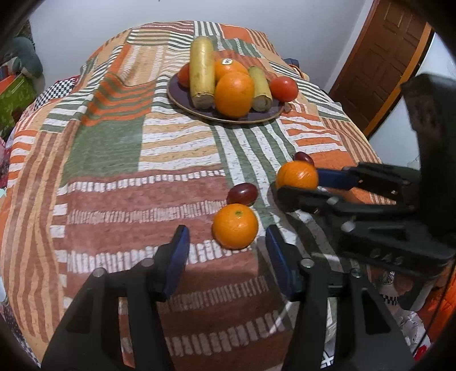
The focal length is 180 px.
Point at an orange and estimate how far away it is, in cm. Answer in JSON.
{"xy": [235, 227], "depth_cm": 11.5}
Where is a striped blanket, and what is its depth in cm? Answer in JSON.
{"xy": [110, 166], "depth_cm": 15.0}
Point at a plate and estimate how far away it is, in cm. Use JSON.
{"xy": [179, 96], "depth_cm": 22.6}
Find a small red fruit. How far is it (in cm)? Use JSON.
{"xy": [284, 88], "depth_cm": 22.7}
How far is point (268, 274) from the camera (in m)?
0.112
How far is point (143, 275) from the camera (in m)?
0.064
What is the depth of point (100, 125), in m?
0.180
